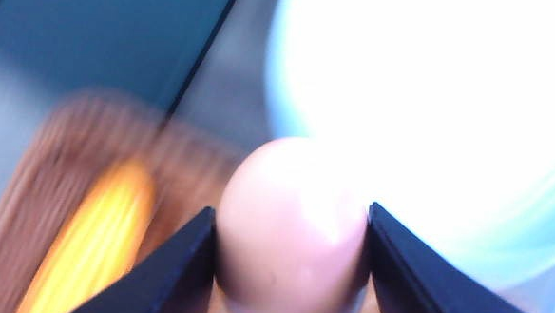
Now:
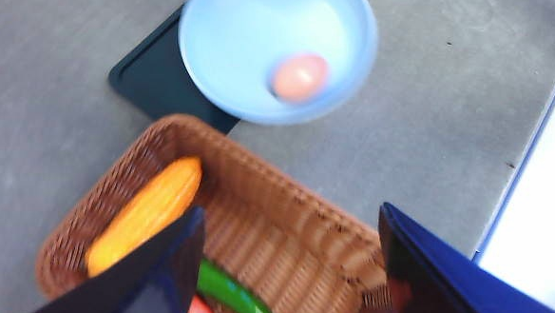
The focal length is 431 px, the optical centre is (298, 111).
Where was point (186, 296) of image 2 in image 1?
on the gripper
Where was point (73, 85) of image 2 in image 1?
out of view
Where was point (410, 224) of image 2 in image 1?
on the gripper
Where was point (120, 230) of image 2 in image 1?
out of view
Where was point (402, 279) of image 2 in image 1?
on the gripper
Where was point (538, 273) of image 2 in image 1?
out of view
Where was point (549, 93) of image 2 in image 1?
out of view
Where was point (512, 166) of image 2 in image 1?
out of view
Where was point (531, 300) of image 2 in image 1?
on the gripper
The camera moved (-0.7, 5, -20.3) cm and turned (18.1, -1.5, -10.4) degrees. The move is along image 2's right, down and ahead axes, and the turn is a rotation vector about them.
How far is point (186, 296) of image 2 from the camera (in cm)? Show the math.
In image 1: it moves with the camera, so can't triangulate
Depth by eye: about 10.7 cm
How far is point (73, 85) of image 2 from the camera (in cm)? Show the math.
In image 1: out of view, so can't triangulate
Depth by eye: about 53.1 cm
